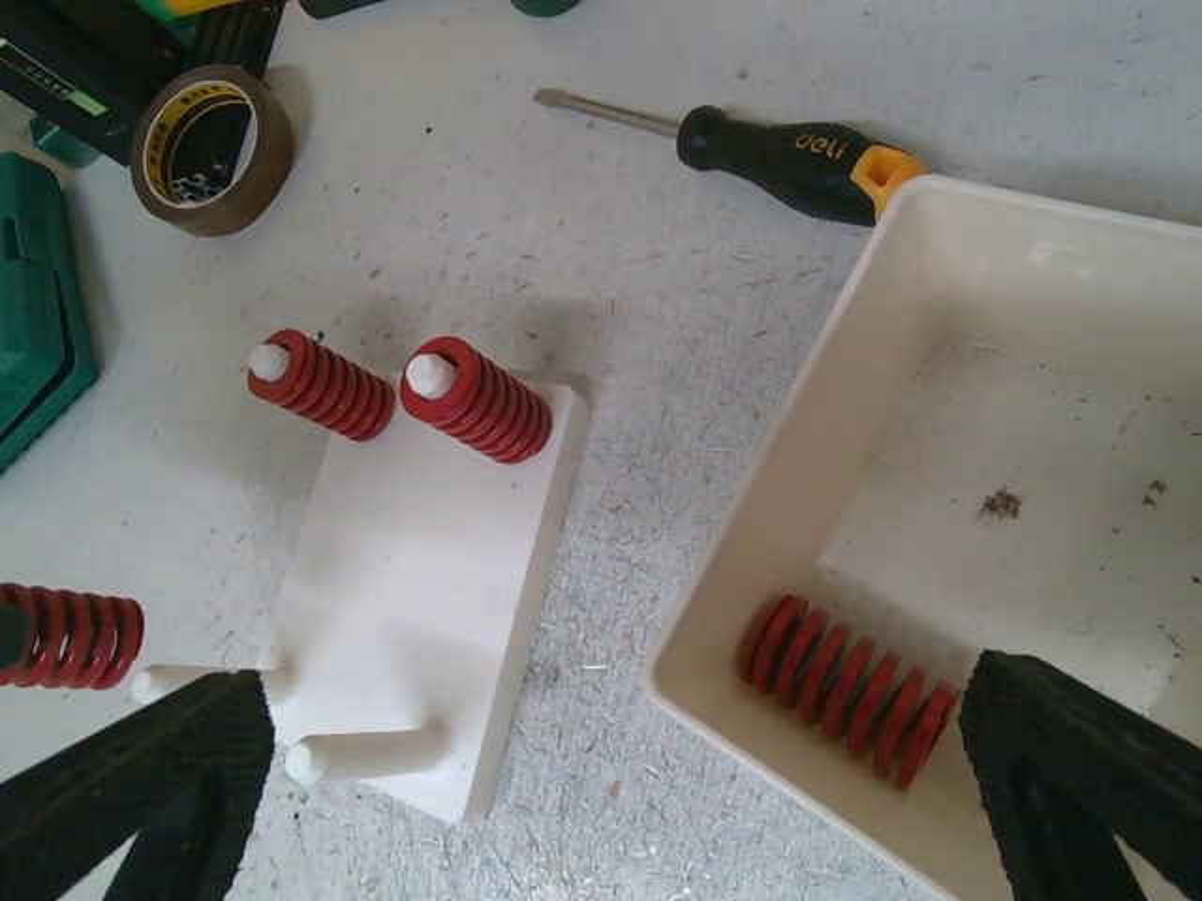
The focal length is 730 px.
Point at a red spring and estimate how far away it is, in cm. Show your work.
Position in the image: (799, 661)
Opposite edges: (817, 724), (874, 640)
Span in pixels = √((874 - 817)² + (724 - 640)²) = 102 px
True span ≈ 2.8 cm
Distance = focal length · true span / span in pixels = 730 · 2.8 / 102 = 20.0 cm
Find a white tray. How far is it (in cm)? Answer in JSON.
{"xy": [1011, 338], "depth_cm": 21.6}
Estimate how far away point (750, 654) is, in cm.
20.5
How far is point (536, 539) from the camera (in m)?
0.264
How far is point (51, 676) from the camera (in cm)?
20.4
